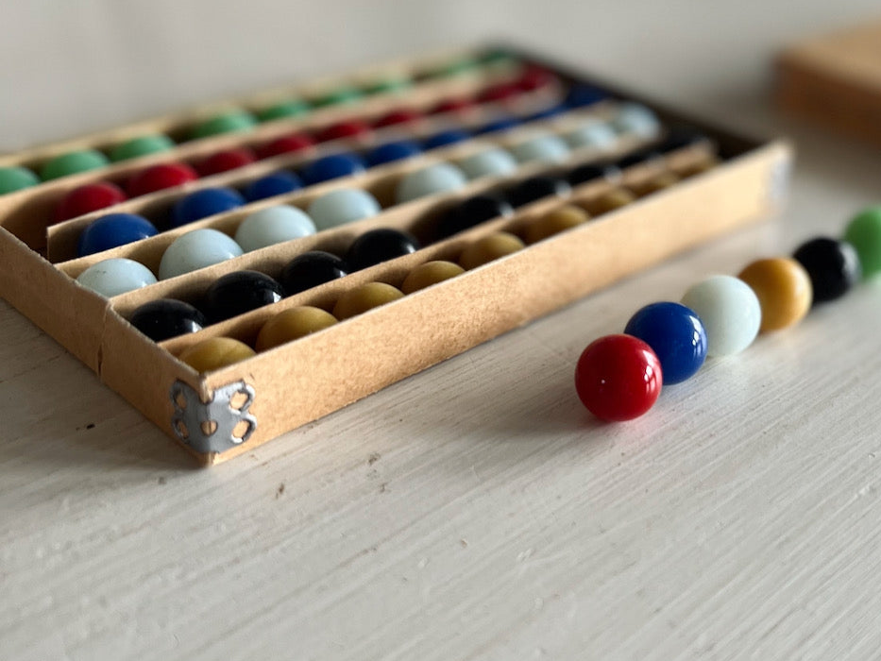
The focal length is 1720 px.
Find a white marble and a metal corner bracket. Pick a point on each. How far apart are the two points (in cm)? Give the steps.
White marble: pixel (197, 251), depth ≈ 29.6 cm
Metal corner bracket: pixel (211, 417), depth ≈ 26.1 cm
Difference across the image ≈ 2.6 cm
Depth difference = 29.6 - 26.1 = 3.5 cm
Distance = sqrt(difference across the image^2 + depth difference^2) = sqrt(2.6^2 + 3.5^2) = 4.4 cm
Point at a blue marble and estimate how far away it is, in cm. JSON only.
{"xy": [672, 338], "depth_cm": 29.1}
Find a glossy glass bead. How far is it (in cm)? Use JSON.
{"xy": [618, 377], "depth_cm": 28.0}
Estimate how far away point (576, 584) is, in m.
0.25
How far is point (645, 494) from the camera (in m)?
0.27
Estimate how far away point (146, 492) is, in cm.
26.1
